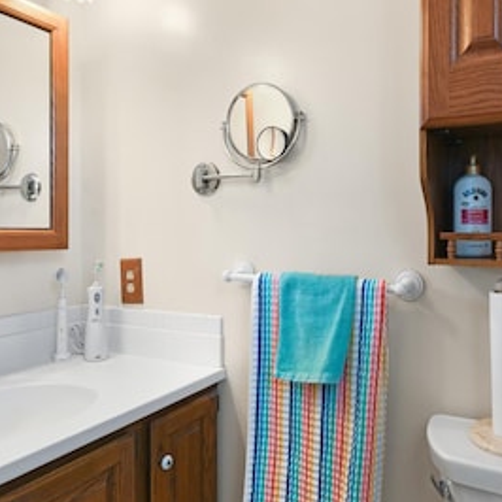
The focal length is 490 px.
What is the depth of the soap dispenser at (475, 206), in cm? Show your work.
Opposite edges: (472, 155), (472, 258)
Physical size ≈ 22.2 cm
Apparent size = 258 − 155 = 103 px
Depth = focal length × physical size ÷ apparent size = 490 × 22.2 ÷ 103 = 105.6 cm
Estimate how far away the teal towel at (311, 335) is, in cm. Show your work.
Opposite edges: (316, 273), (316, 384)
Physical size ≈ 27.3 cm
Apparent size = 384 − 273 = 111 px
Depth = focal length × physical size ÷ apparent size = 490 × 27.3 ÷ 111 = 120.5 cm
